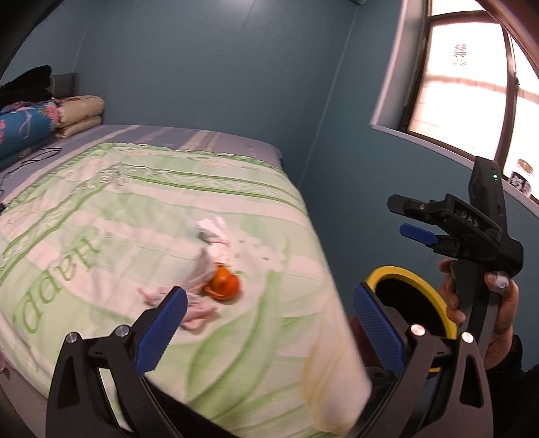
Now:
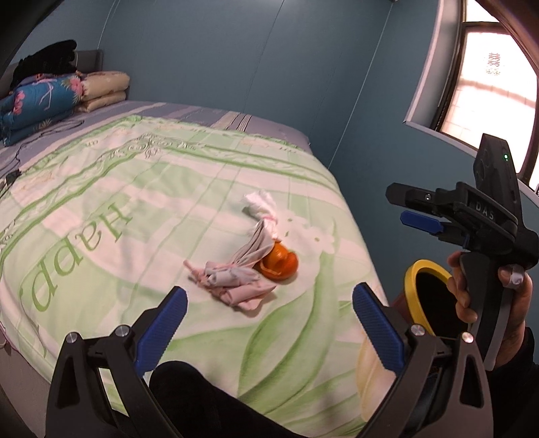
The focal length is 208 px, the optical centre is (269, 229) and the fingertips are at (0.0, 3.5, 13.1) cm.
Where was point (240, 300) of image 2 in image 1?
[185, 320]
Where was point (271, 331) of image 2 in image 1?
[214, 347]
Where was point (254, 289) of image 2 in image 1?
[196, 311]
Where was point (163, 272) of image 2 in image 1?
[125, 297]
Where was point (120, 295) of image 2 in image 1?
[92, 318]
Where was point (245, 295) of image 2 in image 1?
[188, 316]
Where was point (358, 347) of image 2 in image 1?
[302, 361]
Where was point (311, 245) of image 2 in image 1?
[259, 265]
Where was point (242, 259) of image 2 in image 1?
[186, 285]
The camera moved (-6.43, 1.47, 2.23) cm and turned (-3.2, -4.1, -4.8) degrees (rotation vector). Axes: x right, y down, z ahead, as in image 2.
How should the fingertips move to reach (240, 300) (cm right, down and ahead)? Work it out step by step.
In image 1: (185, 320)
Lens distortion: too large to triangulate
Estimated depth ≈ 20.9 cm
Right of the camera ≈ -3.1 cm
Down from the camera ≈ 7.5 cm
From the fingertips = (right, down, depth) - fingertips = (-3.1, 7.5, 20.9) - (0.0, 3.5, 13.1) = (-3.1, 4.0, 7.8) cm
Between the fingers? no
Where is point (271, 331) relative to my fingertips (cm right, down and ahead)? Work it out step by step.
In image 1: (214, 347)
Lens distortion: too large to triangulate
Estimated depth ≈ 20.6 cm
Right of the camera ≈ 0.2 cm
Down from the camera ≈ 11.1 cm
From the fingertips = (right, down, depth) - fingertips = (0.2, 11.1, 20.6) - (0.0, 3.5, 13.1) = (0.2, 7.6, 7.5) cm
Between the fingers? no
